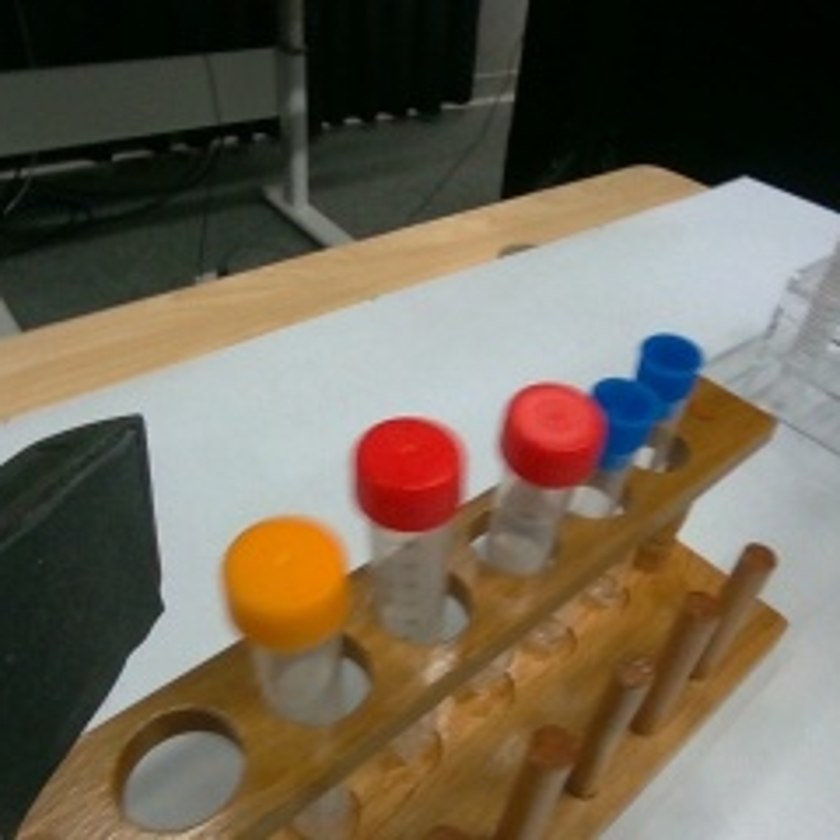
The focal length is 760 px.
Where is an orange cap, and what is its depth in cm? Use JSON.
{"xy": [288, 554], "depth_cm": 12.9}
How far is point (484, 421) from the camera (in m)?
0.362
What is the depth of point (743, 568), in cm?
21.2
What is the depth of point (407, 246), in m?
0.540
